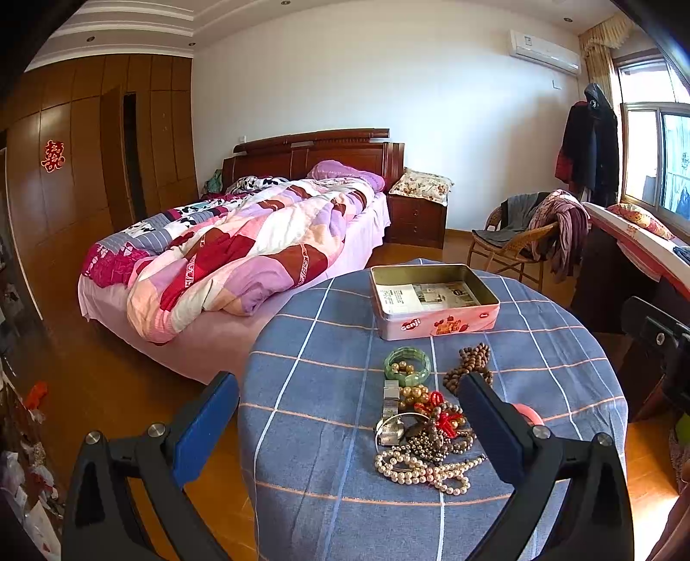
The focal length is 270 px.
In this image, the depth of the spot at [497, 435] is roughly 6.8 cm.
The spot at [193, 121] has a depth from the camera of 256.5 cm.
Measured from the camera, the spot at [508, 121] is 178.1 cm away.
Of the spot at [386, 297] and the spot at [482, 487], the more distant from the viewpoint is the spot at [386, 297].
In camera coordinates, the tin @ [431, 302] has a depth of 46.0 cm.
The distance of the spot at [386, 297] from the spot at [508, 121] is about 259.9 cm.
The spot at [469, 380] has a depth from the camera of 9.5 cm.
